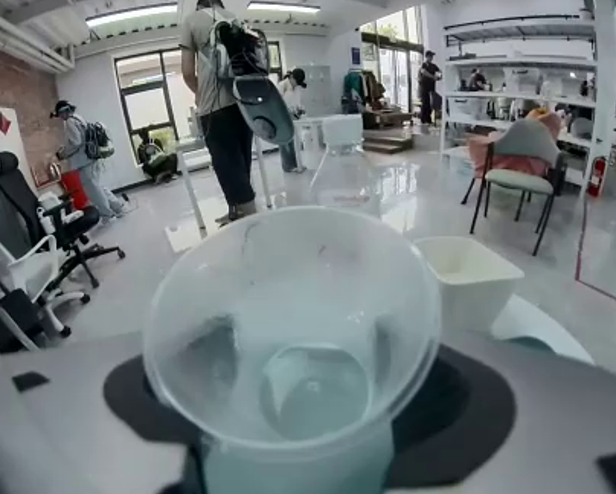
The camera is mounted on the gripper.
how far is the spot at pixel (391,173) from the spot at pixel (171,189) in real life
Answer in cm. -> 339.6 cm
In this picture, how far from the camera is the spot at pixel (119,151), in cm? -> 342.3 cm
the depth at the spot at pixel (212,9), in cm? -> 87.2 cm
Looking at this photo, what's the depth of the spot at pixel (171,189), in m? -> 3.331 m
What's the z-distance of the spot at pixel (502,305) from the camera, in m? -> 0.203 m
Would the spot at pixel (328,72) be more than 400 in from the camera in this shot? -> no
